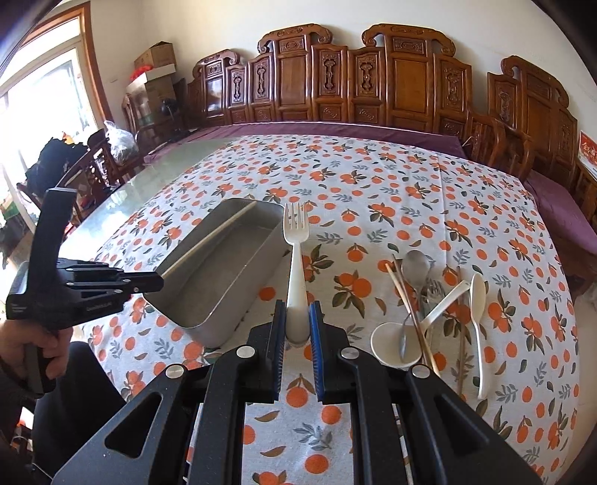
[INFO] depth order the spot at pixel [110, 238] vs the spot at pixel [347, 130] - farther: The spot at pixel [347, 130].
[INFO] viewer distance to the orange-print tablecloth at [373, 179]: 44.2 centimeters.
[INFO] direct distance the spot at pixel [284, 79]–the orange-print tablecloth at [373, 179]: 121.0 centimeters.
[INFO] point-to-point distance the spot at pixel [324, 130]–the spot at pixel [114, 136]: 177.7 centimeters.
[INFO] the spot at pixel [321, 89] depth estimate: 110.5 centimeters.
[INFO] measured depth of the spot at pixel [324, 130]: 104.9 centimeters.
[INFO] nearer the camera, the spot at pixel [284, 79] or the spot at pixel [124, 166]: The spot at pixel [284, 79].
